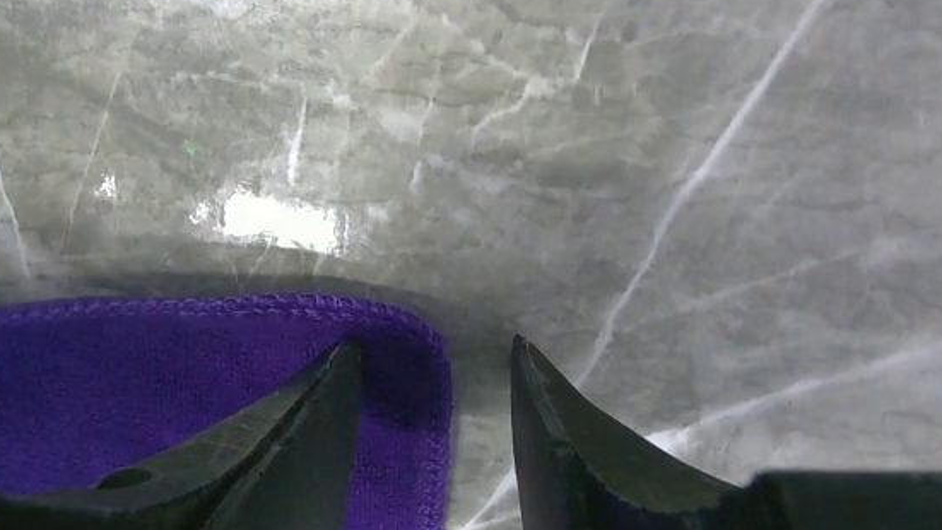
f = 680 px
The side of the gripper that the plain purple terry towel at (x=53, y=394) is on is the left.
